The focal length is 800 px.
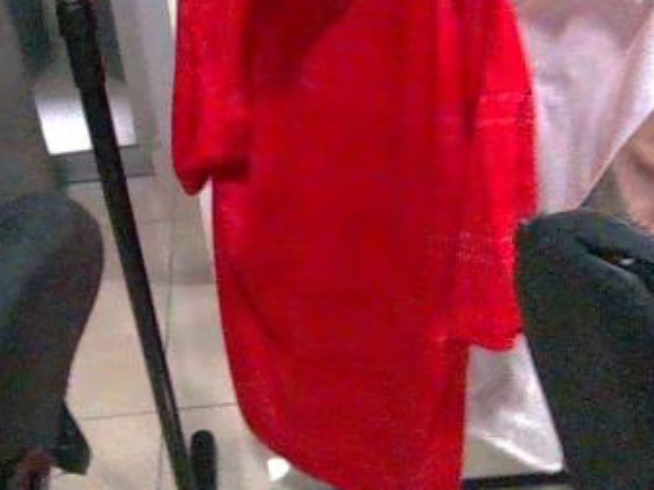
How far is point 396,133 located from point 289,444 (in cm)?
44.3

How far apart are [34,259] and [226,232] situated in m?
0.674

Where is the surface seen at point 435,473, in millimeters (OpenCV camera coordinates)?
(96, 207, 759)

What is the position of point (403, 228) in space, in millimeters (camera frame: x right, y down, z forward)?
(56, -13, 608)

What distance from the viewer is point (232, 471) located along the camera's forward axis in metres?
1.049

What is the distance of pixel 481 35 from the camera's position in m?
0.494

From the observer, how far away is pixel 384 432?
0.772m

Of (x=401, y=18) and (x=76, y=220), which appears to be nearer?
(x=76, y=220)

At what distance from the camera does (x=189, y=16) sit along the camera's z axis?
64.4 cm

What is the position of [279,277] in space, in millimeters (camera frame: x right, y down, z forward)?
(-45, 29, 734)

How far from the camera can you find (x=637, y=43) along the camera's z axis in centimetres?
51.9

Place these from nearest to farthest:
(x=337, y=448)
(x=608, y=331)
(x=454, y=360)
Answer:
1. (x=608, y=331)
2. (x=454, y=360)
3. (x=337, y=448)

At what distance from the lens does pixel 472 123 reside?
0.521 meters

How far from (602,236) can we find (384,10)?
0.470 m

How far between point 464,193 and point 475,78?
3.12 inches

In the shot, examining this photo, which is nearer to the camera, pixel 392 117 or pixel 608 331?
pixel 608 331

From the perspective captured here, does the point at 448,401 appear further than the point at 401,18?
Yes

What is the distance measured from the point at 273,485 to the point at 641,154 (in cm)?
66.3

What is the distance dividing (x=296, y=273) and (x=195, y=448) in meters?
0.444

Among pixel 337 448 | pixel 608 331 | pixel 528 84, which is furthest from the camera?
pixel 337 448

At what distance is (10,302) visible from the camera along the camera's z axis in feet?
0.236

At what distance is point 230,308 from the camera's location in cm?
81.6

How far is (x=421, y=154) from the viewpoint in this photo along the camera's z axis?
562 millimetres
